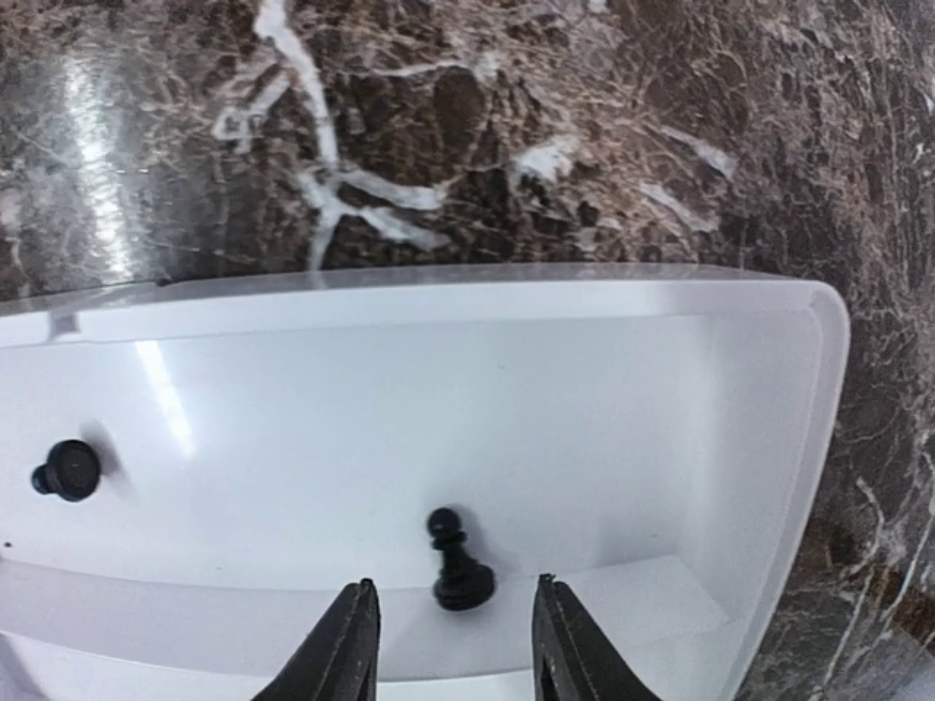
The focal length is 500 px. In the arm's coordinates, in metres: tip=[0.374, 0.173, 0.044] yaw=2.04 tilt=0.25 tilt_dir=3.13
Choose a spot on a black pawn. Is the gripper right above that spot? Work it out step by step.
Black pawn: at (459, 562)
Going straight down, the gripper lands at: (446, 550)
Offset right in the picture ≈ 0.004 m
Offset up in the picture ≈ -0.003 m
Picture right, in the arm's axes = (cos(yaw), sin(yaw)) = (cos(2.04), sin(2.04)) = (-0.452, 0.892)
Picture up, in the arm's axes = (-sin(yaw), cos(yaw)) = (-0.892, -0.452)
Move = offset right × picture right + offset up × picture up = 0.004 × (-0.452, 0.892) + (-0.003) × (-0.892, -0.452) = (0.001, 0.005) m
Goal = tip + move = (0.374, 0.173) + (0.001, 0.005) = (0.375, 0.178) m
Distance to move = √(0.001² + 0.005²) = 0.005 m
Lined up (within 0.02 m)? 0.005 < 0.02, so yes
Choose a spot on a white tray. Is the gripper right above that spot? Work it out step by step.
White tray: at (761, 438)
Going straight down, the gripper lands at: (446, 550)
Offset right in the picture ≈ 0.067 m
Offset up in the picture ≈ 0.032 m
Picture right, in the arm's axes = (cos(yaw), sin(yaw)) = (cos(2.04), sin(2.04)) = (-0.452, 0.892)
Picture up, in the arm's axes = (-sin(yaw), cos(yaw)) = (-0.892, -0.452)
Move = offset right × picture right + offset up × picture up = 0.067 × (-0.452, 0.892) + 0.032 × (-0.892, -0.452) = (-0.059, 0.045) m
Goal = tip + move = (0.374, 0.173) + (-0.059, 0.045) = (0.315, 0.218) m
Distance to move = √((-0.059)² + 0.045²) = 0.074 m
Lined up (within 0.02 m)? 0.074 ≥ 0.02, so no
